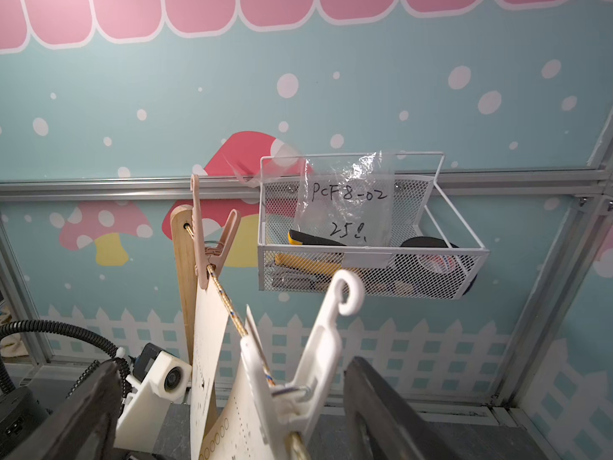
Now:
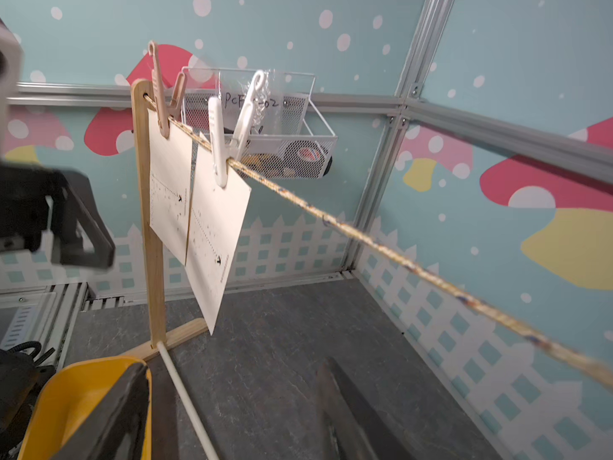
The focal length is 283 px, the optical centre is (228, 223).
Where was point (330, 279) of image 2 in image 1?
[473, 419]
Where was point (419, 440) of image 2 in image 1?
out of view
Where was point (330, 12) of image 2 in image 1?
[467, 68]
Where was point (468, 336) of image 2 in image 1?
out of view
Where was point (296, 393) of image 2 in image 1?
out of view
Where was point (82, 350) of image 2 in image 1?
hidden
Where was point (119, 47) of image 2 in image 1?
[198, 139]
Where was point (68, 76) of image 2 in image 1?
[150, 170]
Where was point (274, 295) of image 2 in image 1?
hidden
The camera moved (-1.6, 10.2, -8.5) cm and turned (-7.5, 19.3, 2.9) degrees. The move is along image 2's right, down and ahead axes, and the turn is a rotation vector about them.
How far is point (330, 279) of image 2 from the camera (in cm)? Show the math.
In image 1: (473, 419)
Lens distortion: small, but non-square pixels can throw off triangulation
Depth ~ 78.7 cm
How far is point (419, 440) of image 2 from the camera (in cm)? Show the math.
In image 1: out of view, so can't triangulate
Depth ~ 46.7 cm
